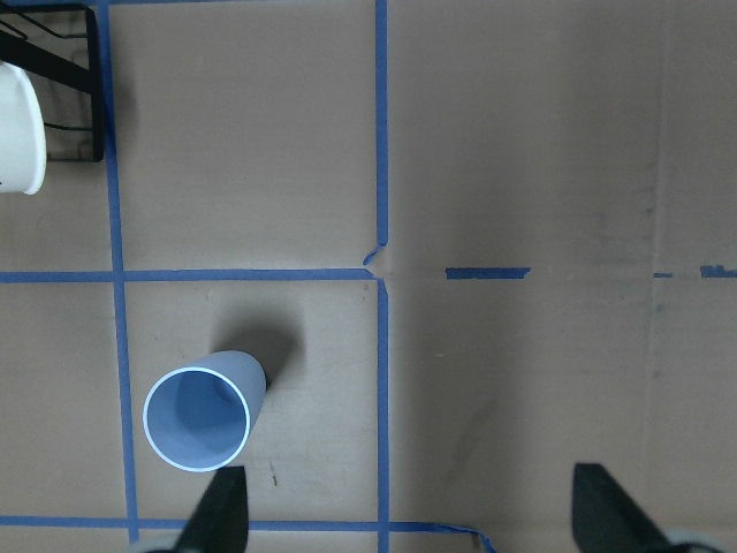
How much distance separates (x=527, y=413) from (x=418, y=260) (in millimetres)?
171

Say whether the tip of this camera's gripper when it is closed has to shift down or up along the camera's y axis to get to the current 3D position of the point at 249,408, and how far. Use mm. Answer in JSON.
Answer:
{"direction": "down", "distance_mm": 40}

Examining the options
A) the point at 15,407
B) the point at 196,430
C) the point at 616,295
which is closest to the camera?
the point at 196,430

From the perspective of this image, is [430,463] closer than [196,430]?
No

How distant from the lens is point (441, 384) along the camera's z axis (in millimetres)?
484

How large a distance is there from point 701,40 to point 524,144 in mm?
169

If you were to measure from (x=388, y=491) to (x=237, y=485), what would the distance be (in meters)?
0.39

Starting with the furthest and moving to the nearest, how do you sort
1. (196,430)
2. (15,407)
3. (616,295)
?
(15,407)
(616,295)
(196,430)

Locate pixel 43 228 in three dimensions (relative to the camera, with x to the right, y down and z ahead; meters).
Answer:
(-0.299, -0.043, 0.481)

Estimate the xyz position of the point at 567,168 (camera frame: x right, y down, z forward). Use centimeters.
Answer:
(16.7, -9.2, 46.0)

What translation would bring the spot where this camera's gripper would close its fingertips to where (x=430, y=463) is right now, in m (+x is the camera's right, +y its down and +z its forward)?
(0.041, 0.115, 0.332)

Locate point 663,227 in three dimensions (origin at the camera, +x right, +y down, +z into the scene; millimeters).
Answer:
(252, -42, 462)

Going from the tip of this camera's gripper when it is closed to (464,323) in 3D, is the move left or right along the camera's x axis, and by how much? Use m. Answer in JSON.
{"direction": "right", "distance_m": 0.070}

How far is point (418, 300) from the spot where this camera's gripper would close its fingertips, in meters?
0.32

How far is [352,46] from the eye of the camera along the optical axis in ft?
1.49

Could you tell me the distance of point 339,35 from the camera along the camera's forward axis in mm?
454

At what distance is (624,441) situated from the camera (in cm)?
48.4

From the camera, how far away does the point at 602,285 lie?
469mm

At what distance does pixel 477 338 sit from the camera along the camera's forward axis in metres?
0.48

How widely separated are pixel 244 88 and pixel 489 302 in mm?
285

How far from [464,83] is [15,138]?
0.34 metres

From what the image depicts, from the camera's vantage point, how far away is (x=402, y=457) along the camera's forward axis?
49.3cm

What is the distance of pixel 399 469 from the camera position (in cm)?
49.4

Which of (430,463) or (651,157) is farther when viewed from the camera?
(430,463)

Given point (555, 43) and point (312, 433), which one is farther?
point (312, 433)

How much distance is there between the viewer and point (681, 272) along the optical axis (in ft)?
1.53

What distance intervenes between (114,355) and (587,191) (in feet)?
1.48
